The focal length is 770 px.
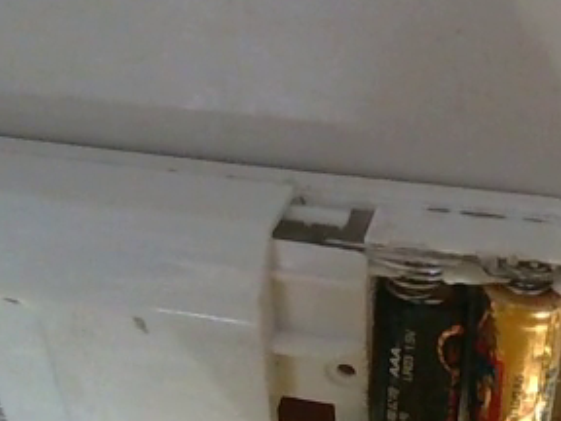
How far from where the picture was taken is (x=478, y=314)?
8.0cm

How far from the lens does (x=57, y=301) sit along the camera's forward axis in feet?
0.29

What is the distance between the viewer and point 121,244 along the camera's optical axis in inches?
3.37

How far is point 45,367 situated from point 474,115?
0.190ft

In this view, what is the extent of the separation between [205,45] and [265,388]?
1.52 inches

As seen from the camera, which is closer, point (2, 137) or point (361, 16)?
point (361, 16)

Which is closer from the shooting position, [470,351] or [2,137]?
[470,351]

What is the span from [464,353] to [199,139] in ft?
0.13

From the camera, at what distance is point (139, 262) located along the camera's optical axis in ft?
0.28

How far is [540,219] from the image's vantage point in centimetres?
8.0

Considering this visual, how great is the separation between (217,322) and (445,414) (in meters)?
0.03

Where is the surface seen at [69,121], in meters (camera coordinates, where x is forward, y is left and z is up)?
(0.098, 0.025, 0.011)

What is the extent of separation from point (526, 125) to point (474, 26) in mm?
12

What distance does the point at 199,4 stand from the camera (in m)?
0.08

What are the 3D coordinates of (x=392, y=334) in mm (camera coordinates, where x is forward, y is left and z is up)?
(81, -12, -13)

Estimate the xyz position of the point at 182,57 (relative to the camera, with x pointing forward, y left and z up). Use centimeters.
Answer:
(8.8, 1.1, 1.7)

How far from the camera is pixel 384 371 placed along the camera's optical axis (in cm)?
8.4

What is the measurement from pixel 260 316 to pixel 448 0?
38 millimetres

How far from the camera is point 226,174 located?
90 mm

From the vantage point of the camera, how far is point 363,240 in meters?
0.08
